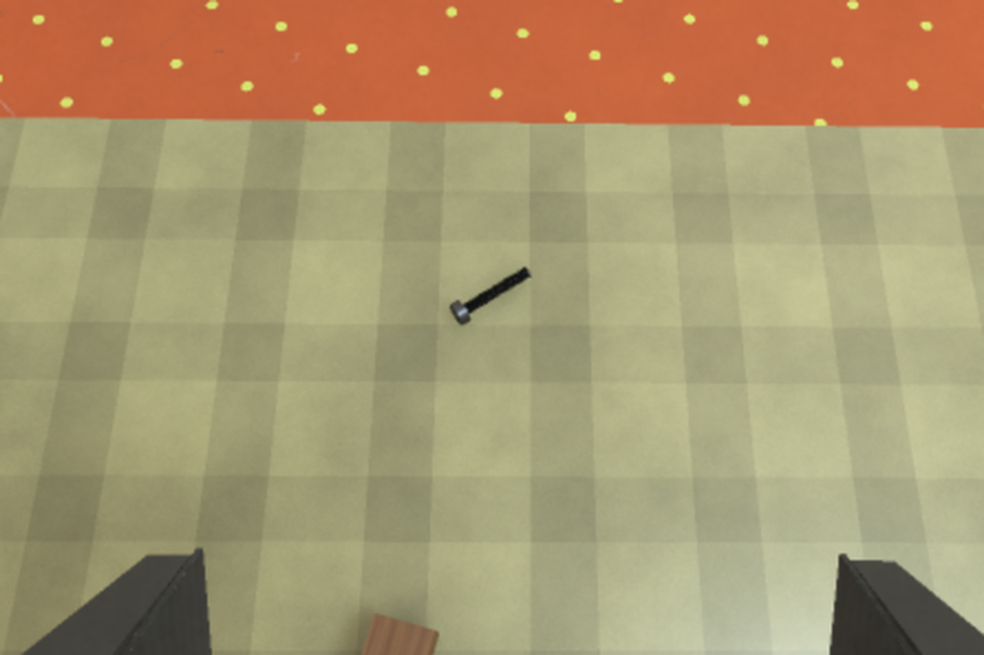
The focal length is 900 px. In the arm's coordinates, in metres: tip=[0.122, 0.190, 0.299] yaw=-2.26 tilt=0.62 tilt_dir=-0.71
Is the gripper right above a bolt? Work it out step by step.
Bolt: pixel (486, 296)
Spot straight below the gripper: (511, 651)
Gap right in the picture ≈ -0.011 m
Gap up in the picture ≈ 0.126 m
Picture right, in the arm's axes = (cos(yaw), sin(yaw)) = (cos(-2.26), sin(-2.26)) = (-0.636, -0.772)
Picture up, in the arm's axes = (-sin(yaw), cos(yaw)) = (0.772, -0.636)
Move = gap right × picture right + gap up × picture up = -0.011 × (-0.636, -0.772) + 0.126 × (0.772, -0.636) = (0.104, -0.072) m
Goal = tip + move = (0.122, 0.190) + (0.104, -0.072) = (0.226, 0.118) m
Distance to move = √(0.104² + (-0.072)²) = 0.126 m
Lined up (within 0.02 m)? 0.126 ≥ 0.02, so no
